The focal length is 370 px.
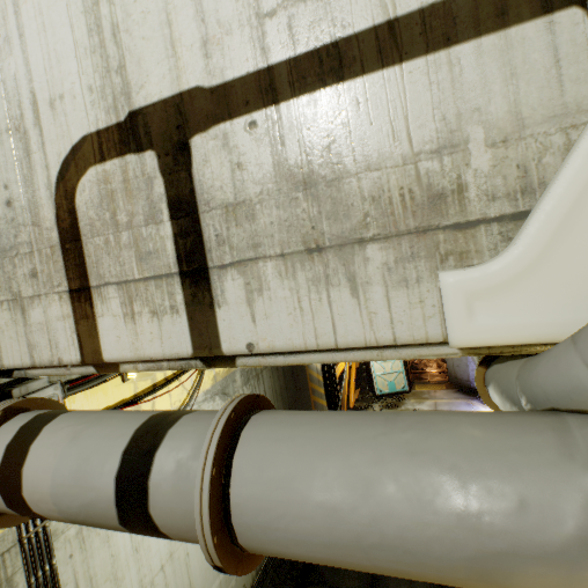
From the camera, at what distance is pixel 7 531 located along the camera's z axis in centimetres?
401

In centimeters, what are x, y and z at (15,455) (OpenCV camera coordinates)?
(-134, 77, 181)

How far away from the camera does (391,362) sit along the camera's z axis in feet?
63.1

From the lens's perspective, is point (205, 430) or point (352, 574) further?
point (352, 574)

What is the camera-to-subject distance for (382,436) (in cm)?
128

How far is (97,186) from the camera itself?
209cm

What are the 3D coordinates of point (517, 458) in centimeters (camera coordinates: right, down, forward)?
(63, 46, 110)

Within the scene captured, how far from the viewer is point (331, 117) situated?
1.59 metres

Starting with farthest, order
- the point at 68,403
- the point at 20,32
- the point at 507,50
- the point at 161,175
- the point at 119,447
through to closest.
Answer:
the point at 68,403 → the point at 20,32 → the point at 161,175 → the point at 119,447 → the point at 507,50

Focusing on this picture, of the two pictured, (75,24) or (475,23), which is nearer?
(475,23)

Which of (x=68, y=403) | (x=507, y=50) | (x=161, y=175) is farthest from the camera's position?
(x=68, y=403)

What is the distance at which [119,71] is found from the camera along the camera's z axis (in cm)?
192

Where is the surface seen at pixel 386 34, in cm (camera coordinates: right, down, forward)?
(38, -107, 146)

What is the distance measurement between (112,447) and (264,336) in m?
0.81

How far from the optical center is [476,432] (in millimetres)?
1201

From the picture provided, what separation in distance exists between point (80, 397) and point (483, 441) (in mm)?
5114

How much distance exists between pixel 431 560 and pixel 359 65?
1781mm

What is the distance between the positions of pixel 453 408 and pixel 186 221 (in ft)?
57.6

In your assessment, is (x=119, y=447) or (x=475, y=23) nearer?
(x=475, y=23)

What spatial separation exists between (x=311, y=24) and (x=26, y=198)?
6.67 ft

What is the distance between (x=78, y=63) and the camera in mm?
2008

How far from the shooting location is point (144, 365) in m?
2.29

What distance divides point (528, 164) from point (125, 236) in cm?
197
